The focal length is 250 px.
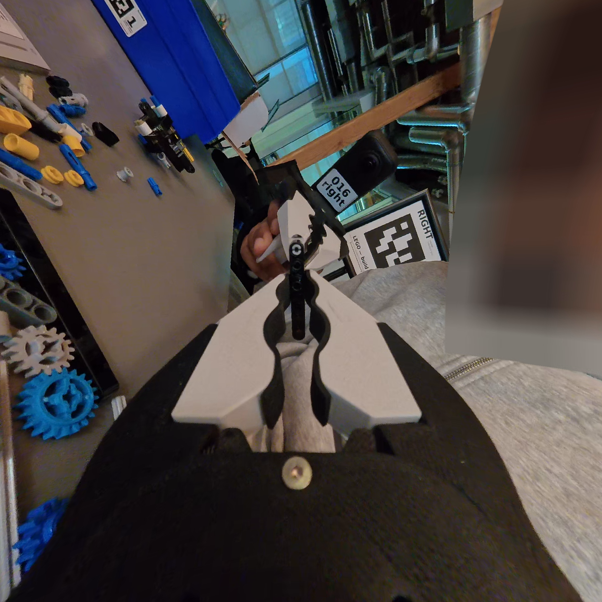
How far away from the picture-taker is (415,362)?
8.0 cm

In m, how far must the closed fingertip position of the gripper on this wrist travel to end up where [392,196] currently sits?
4.397

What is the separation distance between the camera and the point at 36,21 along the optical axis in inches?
6.74

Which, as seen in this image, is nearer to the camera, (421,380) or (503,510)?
(503,510)

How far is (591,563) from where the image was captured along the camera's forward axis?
0.133m

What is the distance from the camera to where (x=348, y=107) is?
12.885 ft

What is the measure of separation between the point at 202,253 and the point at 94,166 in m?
0.110

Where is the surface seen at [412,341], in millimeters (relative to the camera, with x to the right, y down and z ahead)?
(119, 44, 271)

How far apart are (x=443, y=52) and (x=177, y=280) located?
3349mm

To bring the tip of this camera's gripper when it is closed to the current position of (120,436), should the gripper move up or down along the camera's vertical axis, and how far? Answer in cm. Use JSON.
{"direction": "down", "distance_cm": 4.7}

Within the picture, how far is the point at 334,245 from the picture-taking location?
0.217 meters

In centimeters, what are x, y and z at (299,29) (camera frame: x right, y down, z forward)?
(-2.1, -512.5, 476.4)

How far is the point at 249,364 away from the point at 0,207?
0.342 feet

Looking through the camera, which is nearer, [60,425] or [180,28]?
[60,425]

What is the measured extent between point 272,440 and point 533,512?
17.0 cm

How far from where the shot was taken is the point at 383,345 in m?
0.086

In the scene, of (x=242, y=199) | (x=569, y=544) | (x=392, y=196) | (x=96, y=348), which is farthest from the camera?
(x=392, y=196)

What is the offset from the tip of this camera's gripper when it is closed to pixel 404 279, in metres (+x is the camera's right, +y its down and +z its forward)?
(0.145, -0.015, 0.202)

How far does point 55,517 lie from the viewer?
6.6 cm

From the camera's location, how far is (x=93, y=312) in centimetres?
11.3

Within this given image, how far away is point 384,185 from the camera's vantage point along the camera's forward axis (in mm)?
4147

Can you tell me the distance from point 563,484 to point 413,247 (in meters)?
0.718

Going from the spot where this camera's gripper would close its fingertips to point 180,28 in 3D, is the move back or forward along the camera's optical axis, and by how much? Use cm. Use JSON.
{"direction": "forward", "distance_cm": 15.6}

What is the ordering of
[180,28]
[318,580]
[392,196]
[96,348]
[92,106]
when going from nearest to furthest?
[318,580]
[96,348]
[92,106]
[180,28]
[392,196]

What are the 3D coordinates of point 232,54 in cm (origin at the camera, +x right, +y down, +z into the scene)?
(-9.9, -35.3, 36.2)

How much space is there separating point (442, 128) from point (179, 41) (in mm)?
2948

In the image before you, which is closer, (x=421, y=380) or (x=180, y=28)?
(x=421, y=380)
